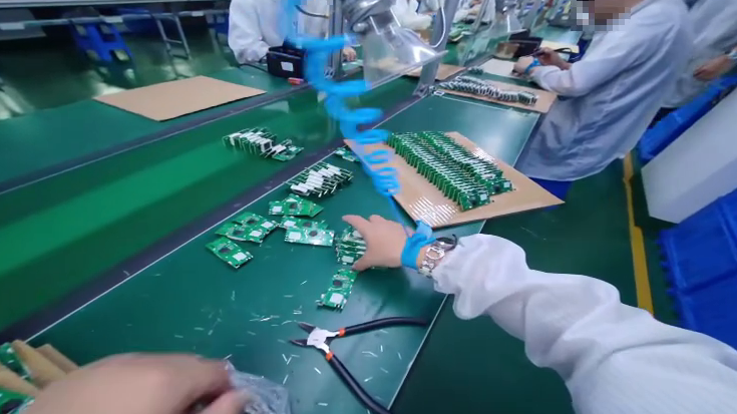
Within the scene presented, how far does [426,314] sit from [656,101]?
186.8cm

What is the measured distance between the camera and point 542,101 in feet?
3.71

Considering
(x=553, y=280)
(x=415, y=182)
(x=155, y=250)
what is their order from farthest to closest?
(x=415, y=182), (x=155, y=250), (x=553, y=280)

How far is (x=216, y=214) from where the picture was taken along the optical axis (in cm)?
48.5

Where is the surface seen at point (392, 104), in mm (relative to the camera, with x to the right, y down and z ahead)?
(99, -562, 1357)

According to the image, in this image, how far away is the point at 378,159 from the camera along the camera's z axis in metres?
0.67

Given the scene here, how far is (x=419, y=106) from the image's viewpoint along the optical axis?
147.0 centimetres

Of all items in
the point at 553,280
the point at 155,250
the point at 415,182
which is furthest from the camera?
the point at 415,182

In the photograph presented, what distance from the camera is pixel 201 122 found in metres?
0.77

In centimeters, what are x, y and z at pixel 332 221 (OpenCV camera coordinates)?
(-5.8, 3.1, 50.2)

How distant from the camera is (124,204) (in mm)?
487

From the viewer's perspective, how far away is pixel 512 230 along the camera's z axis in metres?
1.59

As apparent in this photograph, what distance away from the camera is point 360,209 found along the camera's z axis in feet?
1.81

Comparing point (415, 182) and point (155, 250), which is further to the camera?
point (415, 182)

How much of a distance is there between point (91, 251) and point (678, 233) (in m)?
2.58

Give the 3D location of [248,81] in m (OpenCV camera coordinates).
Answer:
(-0.442, -0.607, 1.167)

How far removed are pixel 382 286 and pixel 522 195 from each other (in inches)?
14.57

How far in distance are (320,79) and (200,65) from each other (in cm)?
447.1

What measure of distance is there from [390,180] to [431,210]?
0.12 metres

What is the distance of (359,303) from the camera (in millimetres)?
387

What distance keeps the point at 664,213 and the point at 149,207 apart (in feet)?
8.21
